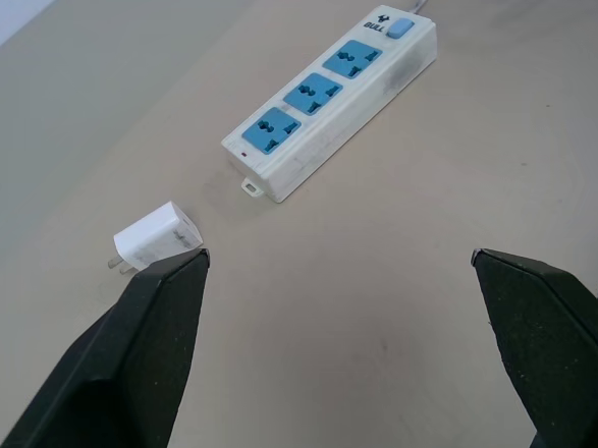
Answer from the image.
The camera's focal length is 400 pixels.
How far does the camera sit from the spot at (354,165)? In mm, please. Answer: 273 millimetres
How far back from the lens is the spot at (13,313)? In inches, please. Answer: 12 inches
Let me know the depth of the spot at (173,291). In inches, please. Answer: 3 inches
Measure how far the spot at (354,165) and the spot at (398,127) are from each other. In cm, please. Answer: 4 centimetres
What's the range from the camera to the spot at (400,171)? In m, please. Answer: 0.26 metres
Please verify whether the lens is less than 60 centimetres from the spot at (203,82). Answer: yep
